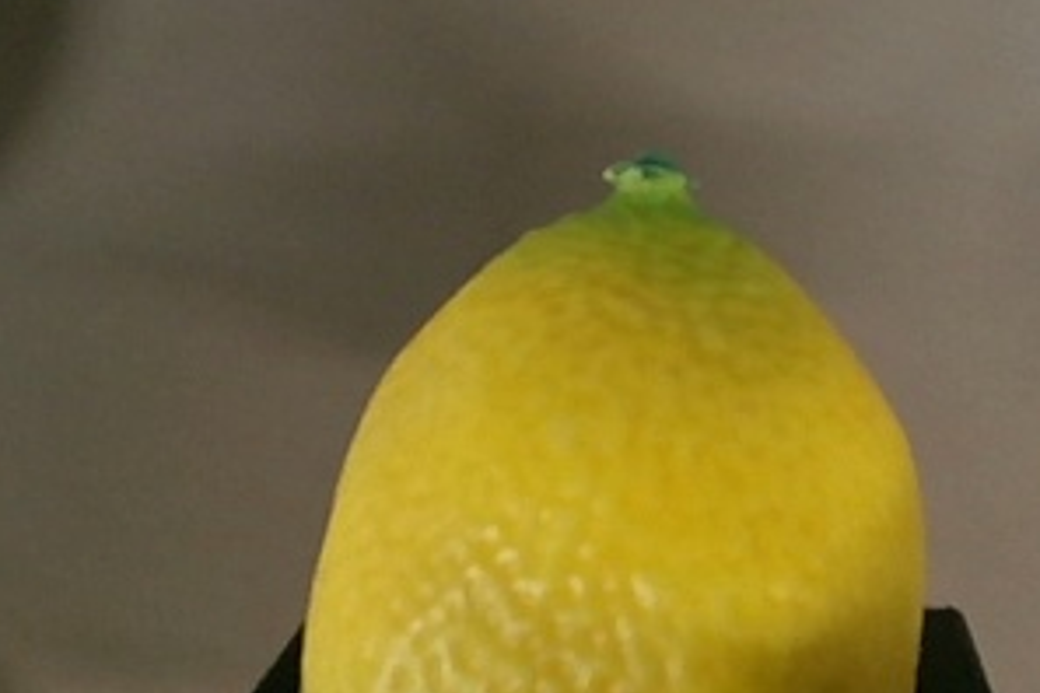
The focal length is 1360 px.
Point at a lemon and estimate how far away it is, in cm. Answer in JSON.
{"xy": [618, 596], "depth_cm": 10.9}
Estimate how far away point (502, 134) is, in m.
0.279
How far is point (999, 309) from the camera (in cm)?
28.1
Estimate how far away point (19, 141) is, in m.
0.289
